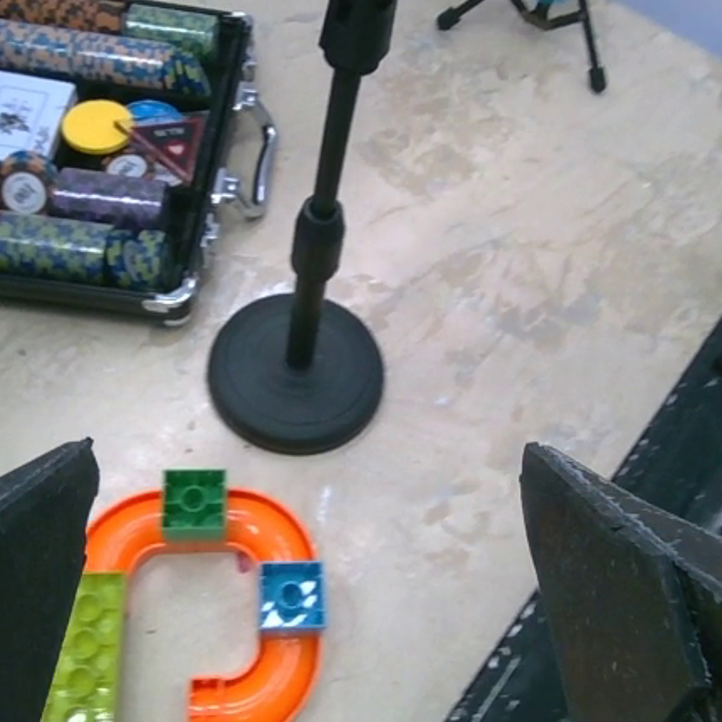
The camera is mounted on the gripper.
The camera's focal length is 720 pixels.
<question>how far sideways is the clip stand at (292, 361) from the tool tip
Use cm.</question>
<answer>I'd say 2.3 cm to the left.</answer>
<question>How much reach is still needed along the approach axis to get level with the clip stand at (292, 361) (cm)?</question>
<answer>Around 19.6 cm forward.</answer>
